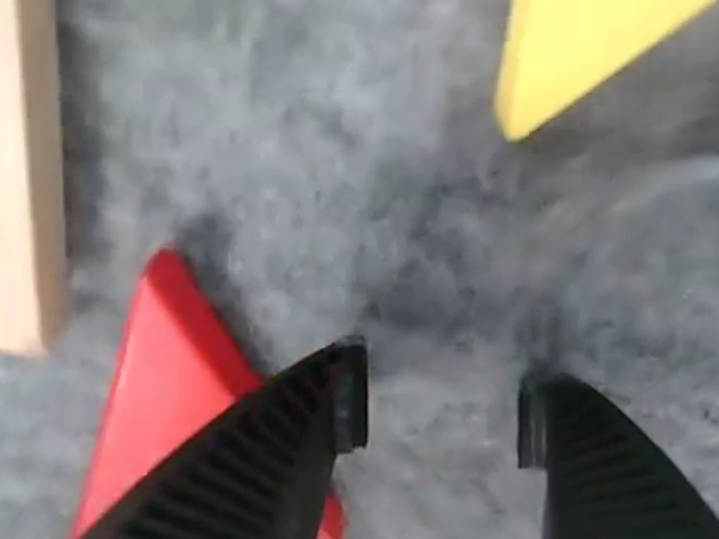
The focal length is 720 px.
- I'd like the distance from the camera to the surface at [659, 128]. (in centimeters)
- 9.3 centimeters
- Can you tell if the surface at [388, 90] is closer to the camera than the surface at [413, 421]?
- yes
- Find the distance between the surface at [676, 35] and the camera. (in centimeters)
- 8.6 centimeters
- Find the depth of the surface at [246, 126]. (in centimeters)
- 10.3 centimeters
